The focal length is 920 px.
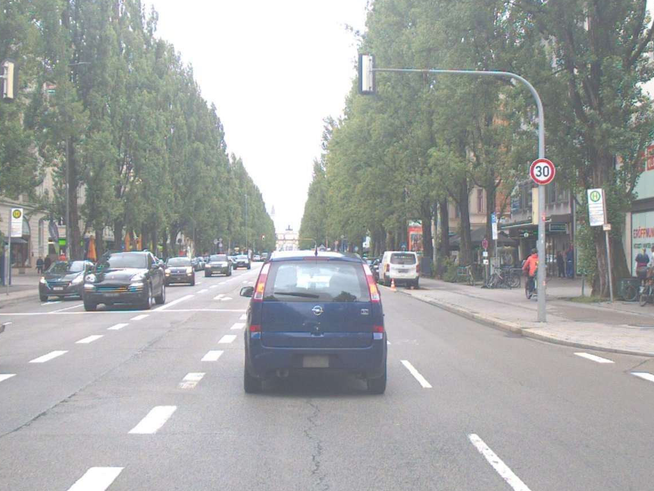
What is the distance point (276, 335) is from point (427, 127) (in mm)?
46739

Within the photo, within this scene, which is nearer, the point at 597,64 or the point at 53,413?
the point at 53,413

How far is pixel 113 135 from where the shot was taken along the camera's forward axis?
77.9 metres

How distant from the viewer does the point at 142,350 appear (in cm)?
1568

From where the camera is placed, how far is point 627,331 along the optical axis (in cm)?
1948

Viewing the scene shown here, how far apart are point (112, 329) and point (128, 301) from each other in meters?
7.18

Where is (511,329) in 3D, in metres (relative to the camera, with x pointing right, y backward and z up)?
(4.20, -20.96, -1.81)

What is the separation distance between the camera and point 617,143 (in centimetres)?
2935

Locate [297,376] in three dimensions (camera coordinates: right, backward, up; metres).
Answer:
(-0.32, -10.25, -1.39)

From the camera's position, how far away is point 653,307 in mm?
26753

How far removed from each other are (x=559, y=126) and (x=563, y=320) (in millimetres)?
10888

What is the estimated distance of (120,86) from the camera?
3061 inches

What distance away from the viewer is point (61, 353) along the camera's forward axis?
15247mm

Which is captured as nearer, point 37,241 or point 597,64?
point 597,64

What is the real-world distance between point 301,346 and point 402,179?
52.2m

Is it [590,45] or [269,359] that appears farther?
[590,45]

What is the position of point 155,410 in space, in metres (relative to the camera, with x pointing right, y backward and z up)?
(-1.77, -9.50, -1.63)

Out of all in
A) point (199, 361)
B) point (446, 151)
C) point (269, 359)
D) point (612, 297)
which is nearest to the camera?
point (269, 359)

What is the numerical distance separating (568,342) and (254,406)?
9151 mm

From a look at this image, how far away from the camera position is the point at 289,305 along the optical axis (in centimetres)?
1000

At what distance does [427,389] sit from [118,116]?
71.2 m

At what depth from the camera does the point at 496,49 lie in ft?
105

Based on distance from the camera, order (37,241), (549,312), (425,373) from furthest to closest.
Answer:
(37,241) → (549,312) → (425,373)
